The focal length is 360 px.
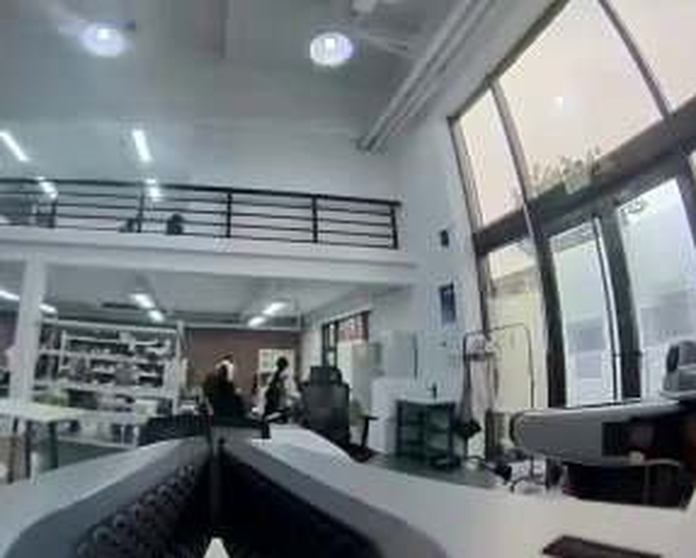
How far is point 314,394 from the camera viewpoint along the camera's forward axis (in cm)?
340.7

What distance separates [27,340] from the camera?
3.308 meters

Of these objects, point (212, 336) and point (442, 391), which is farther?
point (212, 336)

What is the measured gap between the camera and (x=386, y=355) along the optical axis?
547.3 cm

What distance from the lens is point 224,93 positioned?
526.8 centimetres

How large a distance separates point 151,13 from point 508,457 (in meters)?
7.220

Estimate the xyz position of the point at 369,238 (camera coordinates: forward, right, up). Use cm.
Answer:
(553.3, 32.9, 58.2)

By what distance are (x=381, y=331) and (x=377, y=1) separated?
4.716 metres

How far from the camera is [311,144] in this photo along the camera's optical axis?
5.725 metres

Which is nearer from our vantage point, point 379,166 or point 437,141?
point 437,141

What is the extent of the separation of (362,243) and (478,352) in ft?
7.219

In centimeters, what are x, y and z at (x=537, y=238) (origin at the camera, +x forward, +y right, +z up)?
(380.5, 192.9, 37.6)

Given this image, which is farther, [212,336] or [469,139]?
[212,336]

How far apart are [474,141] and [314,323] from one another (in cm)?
435.3

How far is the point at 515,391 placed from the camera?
3.897 meters

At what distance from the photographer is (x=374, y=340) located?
585.2cm

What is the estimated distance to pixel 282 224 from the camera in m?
5.122

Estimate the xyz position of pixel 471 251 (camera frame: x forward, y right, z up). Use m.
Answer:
(4.731, 1.535, 0.330)

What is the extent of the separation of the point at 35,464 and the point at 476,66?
688.7 centimetres

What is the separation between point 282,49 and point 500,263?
13.832 feet

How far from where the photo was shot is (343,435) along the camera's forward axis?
10.789ft
